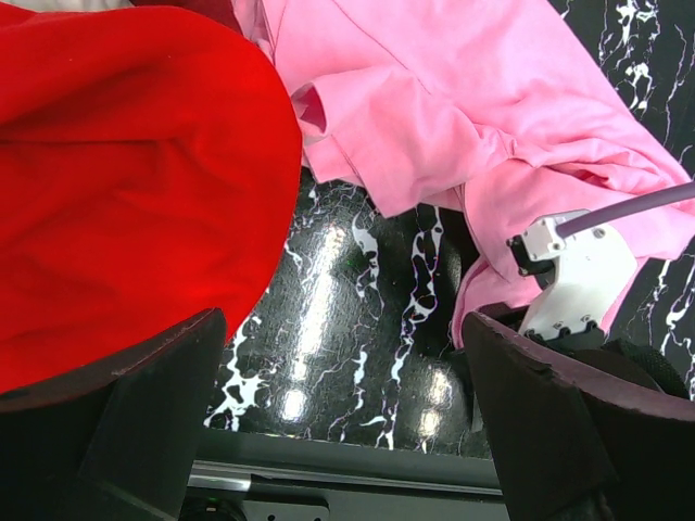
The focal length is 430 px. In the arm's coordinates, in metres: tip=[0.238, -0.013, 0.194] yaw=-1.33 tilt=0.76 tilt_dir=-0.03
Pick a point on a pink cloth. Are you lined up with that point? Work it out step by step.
Pink cloth: pixel (469, 105)
Where the gripper would land if it went straight down: (285, 255)
Gap right in the picture ≈ 0.136 m
Gap up in the picture ≈ 0.115 m
Picture right, in the arm's axes = (cos(yaw), sin(yaw)) = (cos(-1.33), sin(-1.33)) = (0.238, -0.971)
Picture up, in the arm's axes = (-sin(yaw), cos(yaw)) = (0.971, 0.238)
Move = gap right × picture right + gap up × picture up = 0.136 × (0.238, -0.971) + 0.115 × (0.971, 0.238) = (0.144, -0.105) m
Target = tip + move = (0.238, -0.013) + (0.144, -0.105) = (0.382, -0.118) m
Distance to move = √(0.144² + (-0.105)²) = 0.178 m
Lined up (within 0.02 m)? 0.178 ≥ 0.02, so no
